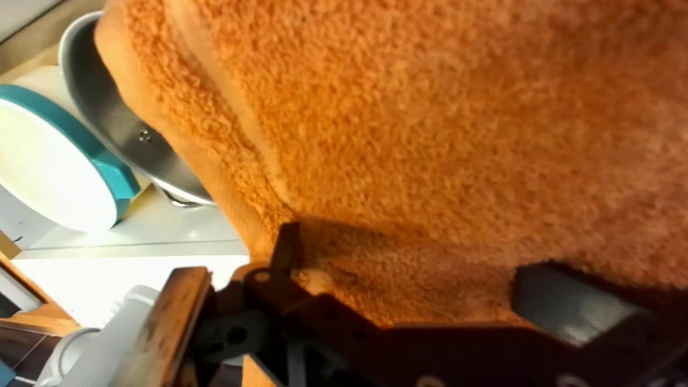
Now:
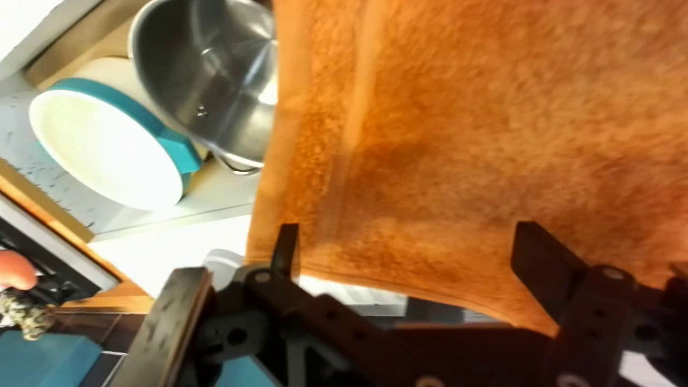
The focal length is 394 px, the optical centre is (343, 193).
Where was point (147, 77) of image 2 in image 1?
[79, 95]
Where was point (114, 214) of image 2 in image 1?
[46, 232]
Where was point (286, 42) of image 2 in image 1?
hidden
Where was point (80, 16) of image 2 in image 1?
[30, 21]
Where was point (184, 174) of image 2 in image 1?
[118, 200]
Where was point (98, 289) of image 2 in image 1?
[17, 309]
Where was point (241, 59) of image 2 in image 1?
hidden
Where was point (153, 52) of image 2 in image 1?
[90, 72]
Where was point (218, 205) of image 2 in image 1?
[151, 238]
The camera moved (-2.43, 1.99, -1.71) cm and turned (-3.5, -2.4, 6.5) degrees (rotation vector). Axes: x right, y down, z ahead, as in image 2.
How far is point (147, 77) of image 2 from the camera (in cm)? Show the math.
Same point in image 1: (79, 95)
Lens distortion: small
With the camera's turn undone = (79, 95) rotated by (3.5, 2.4, -6.5) degrees = (88, 102)
Parallax in x = 88 - 147 = -59 px
Pixels from centre = 88 - 343 = -255 px
Depth = (focal length * move right - pixels from centre * move ahead) / parallax = (394 * (-2.43) - (-255) * (-1.71)) / (-59) = (-957.42 - 436.05) / (-59) = -1393.47 / (-59) = 23.6 cm
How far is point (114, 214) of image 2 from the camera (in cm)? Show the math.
Same point in image 1: (46, 232)
Lens distortion: small
With the camera's turn undone = (46, 232) rotated by (3.5, 2.4, -6.5) degrees = (78, 238)
Parallax in x = 78 - 114 = -36 px
Pixels from centre = 78 - 343 = -265 px
Depth = (focal length * move right - pixels from centre * move ahead) / parallax = (394 * (-2.43) - (-265) * (-1.71)) / (-36) = (-957.42 - 453.15) / (-36) = -1410.57 / (-36) = 39.2 cm
